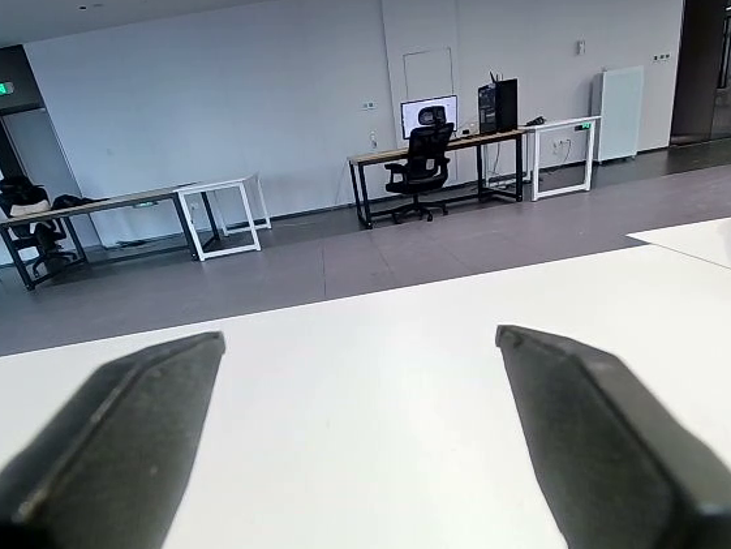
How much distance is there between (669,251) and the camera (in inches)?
16.10

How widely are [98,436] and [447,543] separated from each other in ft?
0.546

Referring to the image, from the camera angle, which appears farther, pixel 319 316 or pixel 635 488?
pixel 319 316

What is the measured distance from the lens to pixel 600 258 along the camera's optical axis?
41.9 cm

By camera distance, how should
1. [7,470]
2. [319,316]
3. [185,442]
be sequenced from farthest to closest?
[319,316]
[185,442]
[7,470]

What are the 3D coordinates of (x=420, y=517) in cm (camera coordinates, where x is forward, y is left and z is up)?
(18.4, -2.6, -11.6)

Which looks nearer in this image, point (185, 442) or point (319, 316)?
point (185, 442)

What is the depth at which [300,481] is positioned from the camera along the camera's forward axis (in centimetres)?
21.5

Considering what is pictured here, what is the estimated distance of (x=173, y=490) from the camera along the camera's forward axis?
2.82 inches

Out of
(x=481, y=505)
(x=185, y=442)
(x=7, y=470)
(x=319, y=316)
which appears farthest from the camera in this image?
(x=319, y=316)

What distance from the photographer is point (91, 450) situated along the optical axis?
55mm

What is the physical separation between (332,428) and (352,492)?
0.051 m

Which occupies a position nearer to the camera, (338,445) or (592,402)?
(592,402)

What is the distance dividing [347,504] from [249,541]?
49 millimetres

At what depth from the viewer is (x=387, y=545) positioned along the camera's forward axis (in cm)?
17.4

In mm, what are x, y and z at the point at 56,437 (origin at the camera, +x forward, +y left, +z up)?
(55, 43, -23)

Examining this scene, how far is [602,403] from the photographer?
5.9 centimetres

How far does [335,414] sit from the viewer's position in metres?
0.261

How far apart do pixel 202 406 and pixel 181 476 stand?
0.60 inches

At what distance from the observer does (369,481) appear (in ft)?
0.681

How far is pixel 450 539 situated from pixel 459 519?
10 millimetres

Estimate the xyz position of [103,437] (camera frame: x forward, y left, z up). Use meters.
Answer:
(0.057, 0.038, -0.024)
